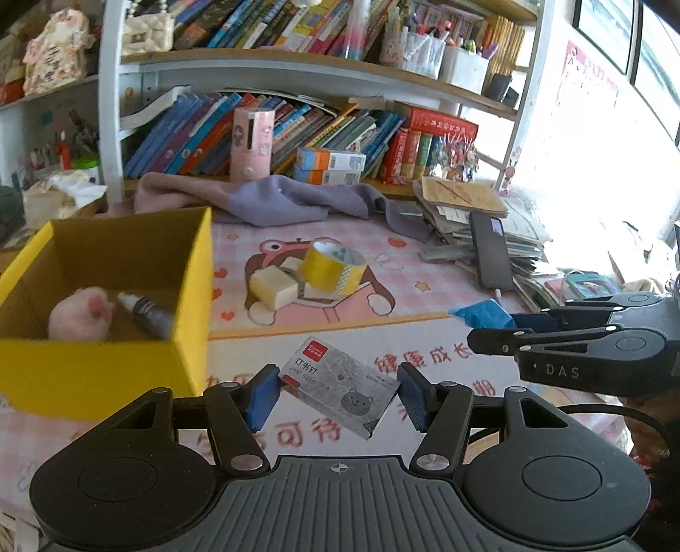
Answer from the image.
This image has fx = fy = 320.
farther of the surface at (168, 512) and the surface at (262, 162) - the surface at (262, 162)
the surface at (175, 367) minus the surface at (127, 421) depth - 12.2cm
the surface at (522, 429) depth (from camera) - 6.5cm
the surface at (389, 280) z distance from camera - 48.7cm
camera-to-surface at (140, 444) distance - 5.8cm
